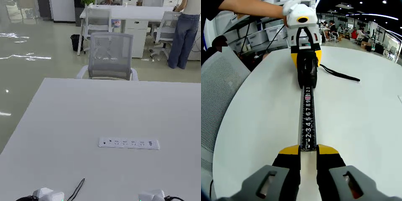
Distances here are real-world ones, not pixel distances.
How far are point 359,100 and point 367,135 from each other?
8.6cm

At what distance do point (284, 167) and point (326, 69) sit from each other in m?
0.274

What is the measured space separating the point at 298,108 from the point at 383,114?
0.671ft

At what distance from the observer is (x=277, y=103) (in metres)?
0.196

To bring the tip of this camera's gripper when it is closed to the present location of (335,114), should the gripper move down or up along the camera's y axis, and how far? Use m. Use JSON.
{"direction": "up", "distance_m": 0.040}

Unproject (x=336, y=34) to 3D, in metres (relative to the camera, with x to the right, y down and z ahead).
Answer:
(1.601, -3.198, 3.154)

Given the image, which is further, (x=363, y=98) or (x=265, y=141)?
(x=363, y=98)

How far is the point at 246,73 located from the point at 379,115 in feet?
1.590

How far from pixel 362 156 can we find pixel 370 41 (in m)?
5.321

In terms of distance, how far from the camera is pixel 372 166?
80mm

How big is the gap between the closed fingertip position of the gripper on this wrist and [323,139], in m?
0.023

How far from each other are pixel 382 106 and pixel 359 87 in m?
0.086

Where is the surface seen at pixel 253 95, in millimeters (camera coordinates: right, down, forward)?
(-137, -13, 225)

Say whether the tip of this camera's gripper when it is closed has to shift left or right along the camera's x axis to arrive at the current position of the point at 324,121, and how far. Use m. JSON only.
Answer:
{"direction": "right", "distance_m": 0.026}

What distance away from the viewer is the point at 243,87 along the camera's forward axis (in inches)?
10.42

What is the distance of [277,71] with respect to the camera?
294 mm

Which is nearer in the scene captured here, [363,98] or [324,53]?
[363,98]

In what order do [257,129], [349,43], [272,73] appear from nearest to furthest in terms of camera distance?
[257,129], [272,73], [349,43]

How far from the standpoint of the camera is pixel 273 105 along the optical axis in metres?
0.194

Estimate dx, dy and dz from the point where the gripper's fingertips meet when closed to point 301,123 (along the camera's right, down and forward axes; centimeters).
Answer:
(-1.5, -2.8, 2.2)

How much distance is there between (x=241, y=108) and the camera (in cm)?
19.9

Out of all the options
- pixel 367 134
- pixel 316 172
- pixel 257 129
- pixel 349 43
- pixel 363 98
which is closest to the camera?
pixel 316 172

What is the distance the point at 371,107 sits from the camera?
0.515ft

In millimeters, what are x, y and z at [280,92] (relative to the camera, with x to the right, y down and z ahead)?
(-54, -20, 218)

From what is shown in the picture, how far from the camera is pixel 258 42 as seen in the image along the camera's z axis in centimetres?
104.1

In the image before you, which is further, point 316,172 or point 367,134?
point 367,134

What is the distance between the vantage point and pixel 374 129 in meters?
0.125
